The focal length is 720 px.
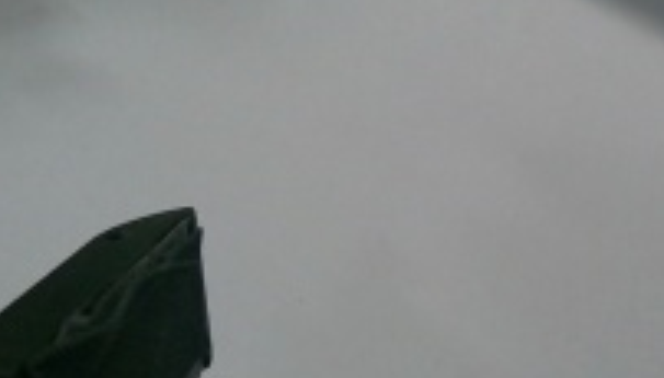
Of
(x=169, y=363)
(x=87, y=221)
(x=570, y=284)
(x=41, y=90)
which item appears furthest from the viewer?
(x=41, y=90)

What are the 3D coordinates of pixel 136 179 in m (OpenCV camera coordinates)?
(-0.059, -0.003, 0.234)

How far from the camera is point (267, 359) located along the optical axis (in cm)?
18.5

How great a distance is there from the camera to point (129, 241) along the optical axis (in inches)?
3.34

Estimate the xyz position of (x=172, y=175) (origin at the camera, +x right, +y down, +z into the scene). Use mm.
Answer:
(-48, -4, 232)

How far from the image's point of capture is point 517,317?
0.178m

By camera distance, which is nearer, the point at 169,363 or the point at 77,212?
the point at 169,363

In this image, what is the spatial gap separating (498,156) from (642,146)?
0.144 feet

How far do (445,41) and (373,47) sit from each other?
2.6 centimetres

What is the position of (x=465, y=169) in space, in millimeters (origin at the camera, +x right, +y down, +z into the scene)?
(40, -6, 212)

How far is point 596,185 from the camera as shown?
0.198 meters

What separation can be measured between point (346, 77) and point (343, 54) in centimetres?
1.3

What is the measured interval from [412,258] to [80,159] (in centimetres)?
11.6

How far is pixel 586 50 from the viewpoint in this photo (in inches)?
9.23

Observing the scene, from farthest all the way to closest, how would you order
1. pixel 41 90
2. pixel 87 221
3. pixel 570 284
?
pixel 41 90 > pixel 87 221 > pixel 570 284

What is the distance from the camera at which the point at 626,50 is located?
231mm

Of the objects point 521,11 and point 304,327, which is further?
point 521,11

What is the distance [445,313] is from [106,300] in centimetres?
12.2

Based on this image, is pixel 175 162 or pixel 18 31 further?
pixel 18 31

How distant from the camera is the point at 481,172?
20.9 cm

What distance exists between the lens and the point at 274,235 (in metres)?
0.209

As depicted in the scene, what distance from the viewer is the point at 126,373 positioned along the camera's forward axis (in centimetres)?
7.5
